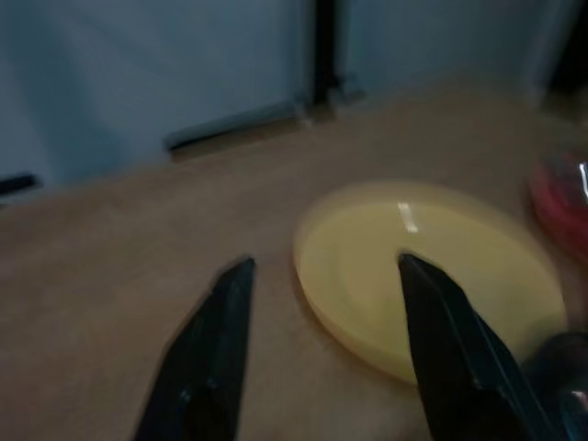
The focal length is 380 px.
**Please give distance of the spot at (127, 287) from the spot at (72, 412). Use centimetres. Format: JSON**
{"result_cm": 10.2}

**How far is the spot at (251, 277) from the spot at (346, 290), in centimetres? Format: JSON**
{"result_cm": 21.2}

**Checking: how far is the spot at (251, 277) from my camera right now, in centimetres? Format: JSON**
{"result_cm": 10.1}

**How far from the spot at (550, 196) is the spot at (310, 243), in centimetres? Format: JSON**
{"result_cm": 27.4}

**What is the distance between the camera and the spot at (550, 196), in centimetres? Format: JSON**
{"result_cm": 40.2}

